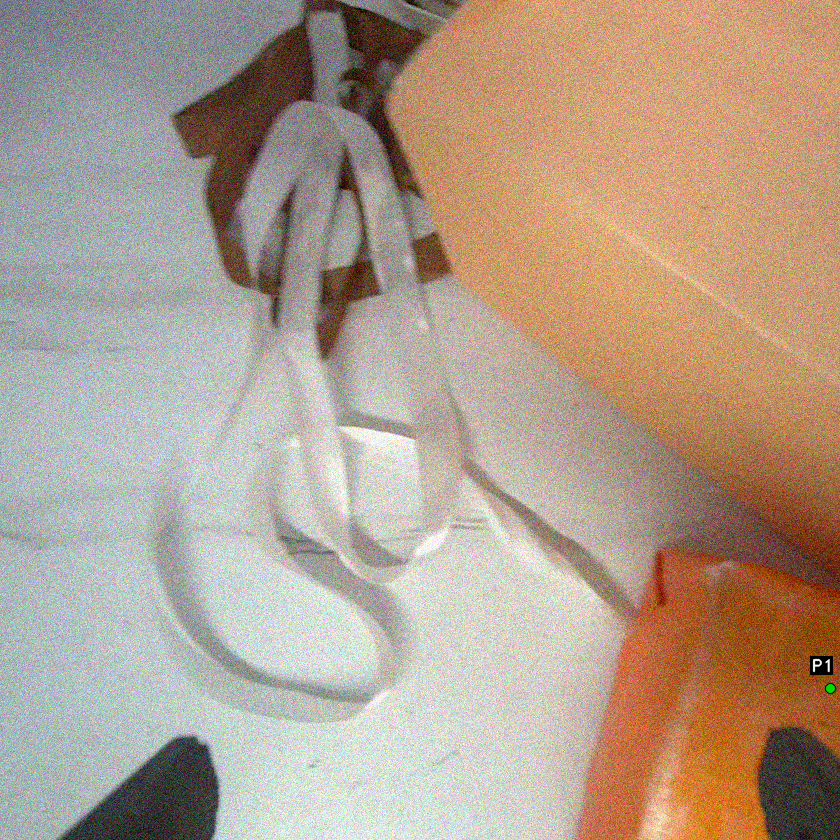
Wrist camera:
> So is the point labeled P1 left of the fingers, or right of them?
right
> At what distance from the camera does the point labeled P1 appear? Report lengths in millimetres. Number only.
170
